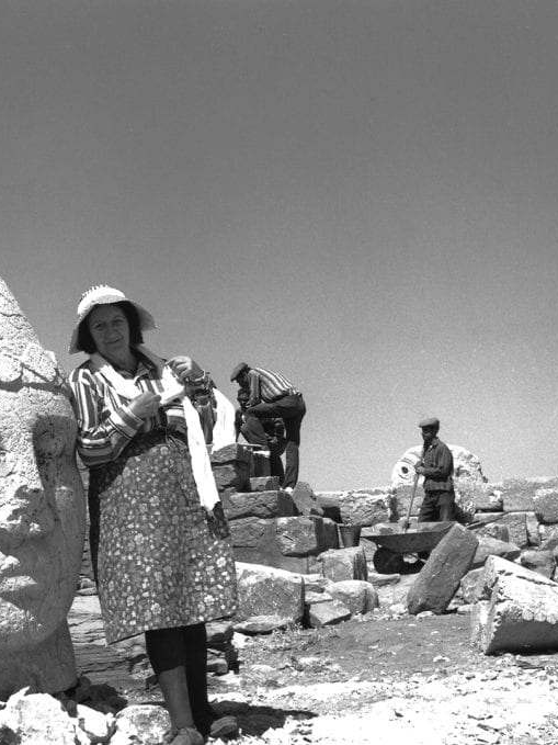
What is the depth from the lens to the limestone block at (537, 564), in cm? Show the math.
Edge pixels: (521, 553), (556, 569)
Physical size across the view ≈ 31.8 cm
Size in pixels = √((556 - 521)² + (569 - 553)²) = 38 px
Focal length ≈ 980 px
Distance = focal length × physical size / size in pixels = 980 × 31.8 / 38 = 820.1 cm
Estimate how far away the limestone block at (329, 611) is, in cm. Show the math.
Edge pixels: (308, 619), (350, 609)
Physical size across the view ≈ 33.1 cm
Size in pixels = √((350 - 308)² + (619 - 609)²) = 43 px
Distance = focal length × physical size / size in pixels = 980 × 33.1 / 43 = 754.4 cm
